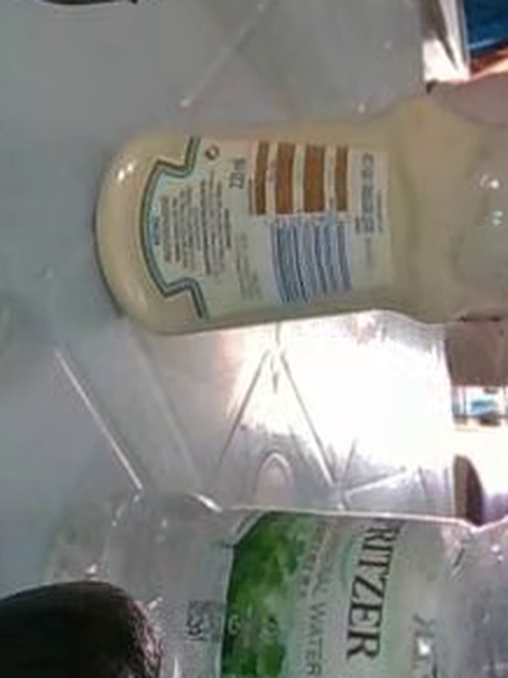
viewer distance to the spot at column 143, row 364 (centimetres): 30.1
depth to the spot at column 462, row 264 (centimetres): 23.9
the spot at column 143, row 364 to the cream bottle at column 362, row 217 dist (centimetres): 9.6
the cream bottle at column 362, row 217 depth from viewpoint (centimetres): 23.9
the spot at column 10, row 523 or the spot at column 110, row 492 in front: spot at column 10, row 523
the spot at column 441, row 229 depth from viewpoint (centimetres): 23.6
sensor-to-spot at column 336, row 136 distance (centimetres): 24.5
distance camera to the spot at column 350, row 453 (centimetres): 50.5
